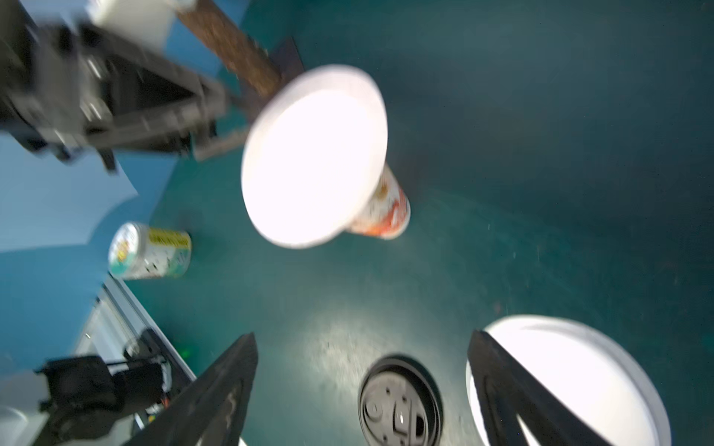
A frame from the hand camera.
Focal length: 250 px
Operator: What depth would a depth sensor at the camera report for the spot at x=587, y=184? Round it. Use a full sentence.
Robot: Measured from the camera, the spot at x=587, y=184 is 0.24 meters away.
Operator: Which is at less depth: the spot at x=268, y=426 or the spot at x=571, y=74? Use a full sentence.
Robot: Of the spot at x=268, y=426 and the spot at x=571, y=74, the lower depth value goes to the spot at x=571, y=74.
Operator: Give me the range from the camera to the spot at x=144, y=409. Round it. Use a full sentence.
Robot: The spot at x=144, y=409 has a depth from the camera of 0.38 meters.
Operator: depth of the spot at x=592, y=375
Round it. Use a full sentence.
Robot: The camera is separated from the spot at x=592, y=375 by 0.21 meters.
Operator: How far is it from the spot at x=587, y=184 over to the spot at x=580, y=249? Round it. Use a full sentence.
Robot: The spot at x=580, y=249 lies at a distance from the spot at x=587, y=184 of about 0.06 meters.
